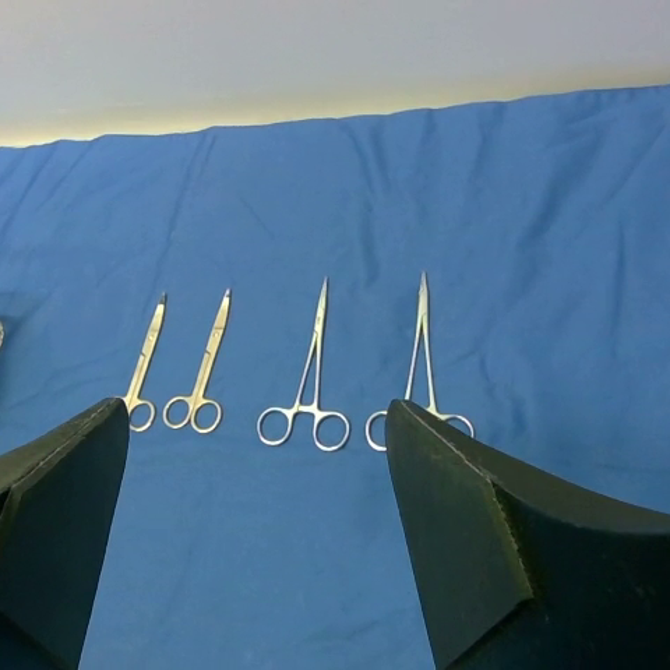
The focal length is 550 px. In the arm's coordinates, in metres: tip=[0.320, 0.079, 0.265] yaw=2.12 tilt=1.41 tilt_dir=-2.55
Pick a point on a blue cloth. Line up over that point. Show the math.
Blue cloth: at (549, 212)
Spot straight below the gripper: (359, 553)
Error right in the image ≈ 0.184 m
Error up in the image ≈ 0.260 m
Image right, in the arm's axes = (cos(yaw), sin(yaw)) = (cos(2.12), sin(2.12)) = (-0.522, 0.853)
Image up, in the arm's axes = (-sin(yaw), cos(yaw)) = (-0.853, -0.522)
Move = error right · image right + error up · image up = 0.184 · (-0.522, 0.853) + 0.260 · (-0.853, -0.522) = (-0.318, 0.021) m
Target = tip + move = (0.320, 0.079) + (-0.318, 0.021) = (0.002, 0.100) m
Distance to move = √((-0.318)² + 0.021²) = 0.319 m
Lined up before moving (within 0.02 m)? 0.319 ≥ 0.02, so no
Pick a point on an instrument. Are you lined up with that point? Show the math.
Instrument: at (298, 408)
Spot straight below the gripper: (359, 553)
Error right in the image ≈ -0.038 m
Error up in the image ≈ 0.109 m
Image right, in the arm's axes = (cos(yaw), sin(yaw)) = (cos(2.12), sin(2.12)) = (-0.522, 0.853)
Image up, in the arm's axes = (-sin(yaw), cos(yaw)) = (-0.853, -0.522)
Move = error right · image right + error up · image up = -0.038 · (-0.522, 0.853) + 0.109 · (-0.853, -0.522) = (-0.073, -0.089) m
Target = tip + move = (0.320, 0.079) + (-0.073, -0.089) = (0.247, -0.010) m
Distance to move = √((-0.073)² + (-0.089)²) = 0.115 m
Lined up (within 0.02 m)? 0.115 ≥ 0.02, so no
